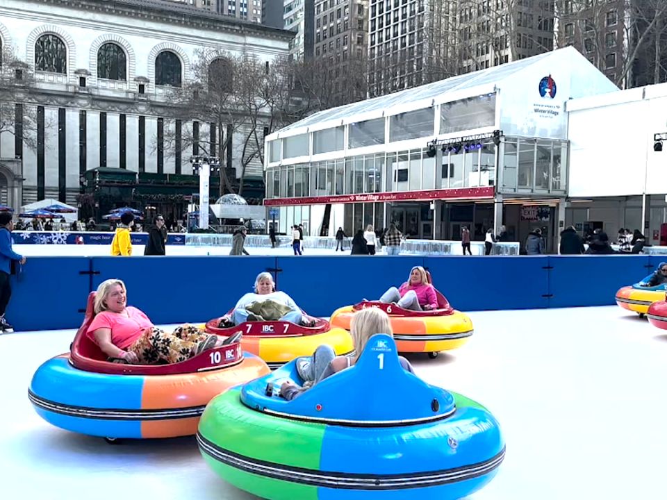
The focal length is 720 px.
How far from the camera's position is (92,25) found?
2871 inches

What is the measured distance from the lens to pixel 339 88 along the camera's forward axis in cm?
6350

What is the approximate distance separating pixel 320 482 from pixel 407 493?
45cm

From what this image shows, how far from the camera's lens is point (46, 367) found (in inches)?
209

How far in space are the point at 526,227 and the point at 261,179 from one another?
37.7 meters

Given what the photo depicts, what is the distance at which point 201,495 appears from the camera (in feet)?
13.8

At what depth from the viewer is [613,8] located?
45.4 meters

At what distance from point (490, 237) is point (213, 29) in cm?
5901

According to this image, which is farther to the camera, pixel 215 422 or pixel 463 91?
pixel 463 91

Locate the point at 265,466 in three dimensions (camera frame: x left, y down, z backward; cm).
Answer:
(36, 116, -383)

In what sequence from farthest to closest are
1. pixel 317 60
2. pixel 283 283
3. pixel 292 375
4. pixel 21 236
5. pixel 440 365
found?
1. pixel 317 60
2. pixel 21 236
3. pixel 283 283
4. pixel 440 365
5. pixel 292 375

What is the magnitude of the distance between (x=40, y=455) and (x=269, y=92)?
2221 inches

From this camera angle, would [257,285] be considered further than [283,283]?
No

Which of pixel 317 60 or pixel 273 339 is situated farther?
pixel 317 60

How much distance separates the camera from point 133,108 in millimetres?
74094

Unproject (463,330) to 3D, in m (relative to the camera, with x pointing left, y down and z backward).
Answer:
(-1.60, 1.00, -9.00)

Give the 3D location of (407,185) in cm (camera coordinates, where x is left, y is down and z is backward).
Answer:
(-406, -355, -3981)

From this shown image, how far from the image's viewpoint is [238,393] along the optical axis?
15.0ft

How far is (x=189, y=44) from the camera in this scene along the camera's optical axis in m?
78.2

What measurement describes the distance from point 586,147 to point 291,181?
2153 centimetres

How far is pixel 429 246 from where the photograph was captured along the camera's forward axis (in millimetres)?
32500

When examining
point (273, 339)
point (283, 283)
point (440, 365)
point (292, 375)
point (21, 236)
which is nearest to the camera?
point (292, 375)

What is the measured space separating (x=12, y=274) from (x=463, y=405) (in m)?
8.19
